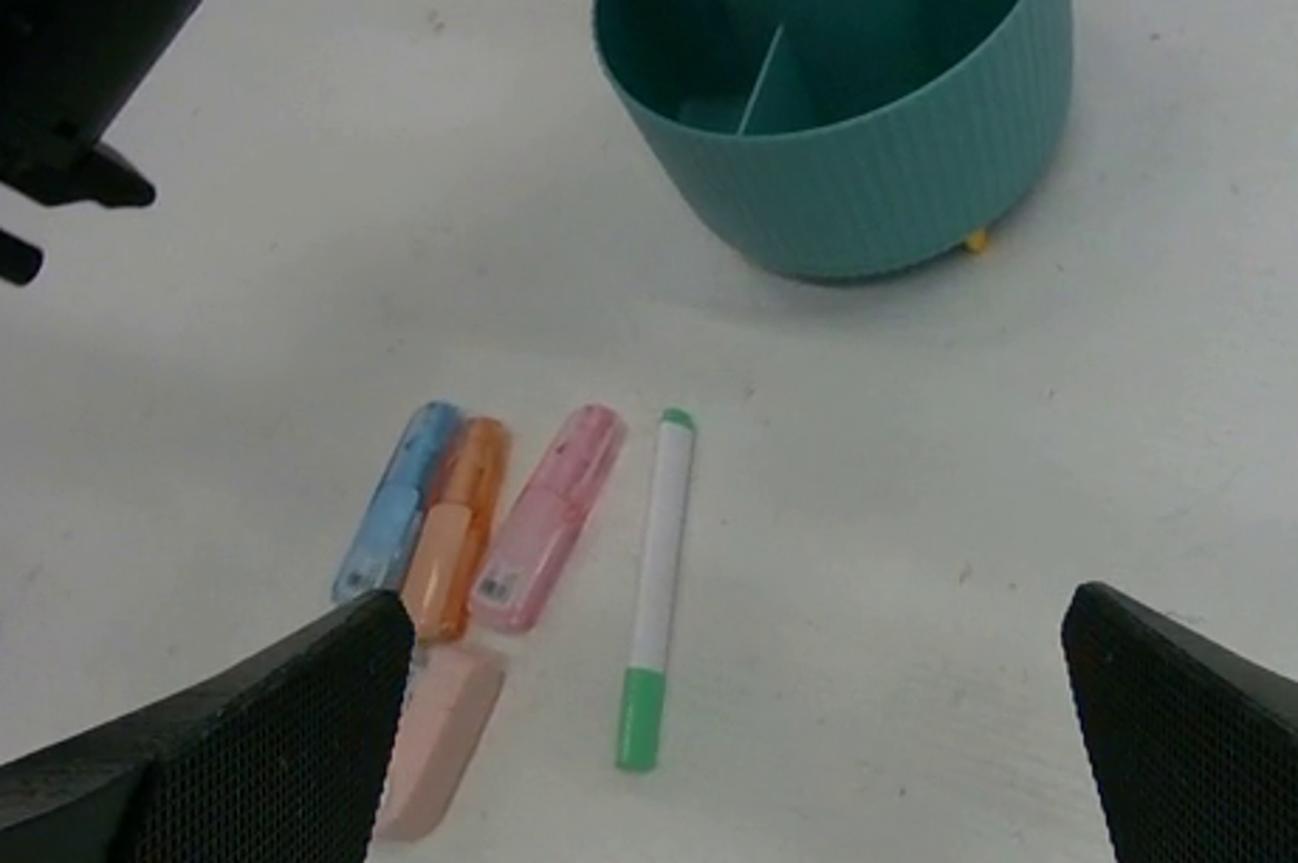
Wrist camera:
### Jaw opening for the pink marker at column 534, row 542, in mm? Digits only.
24

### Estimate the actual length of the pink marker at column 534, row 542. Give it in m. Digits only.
0.085

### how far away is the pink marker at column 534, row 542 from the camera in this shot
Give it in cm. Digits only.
37.8

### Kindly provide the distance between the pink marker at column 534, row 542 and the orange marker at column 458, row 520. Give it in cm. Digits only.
3.4

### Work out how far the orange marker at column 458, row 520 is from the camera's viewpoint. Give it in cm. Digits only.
39.3

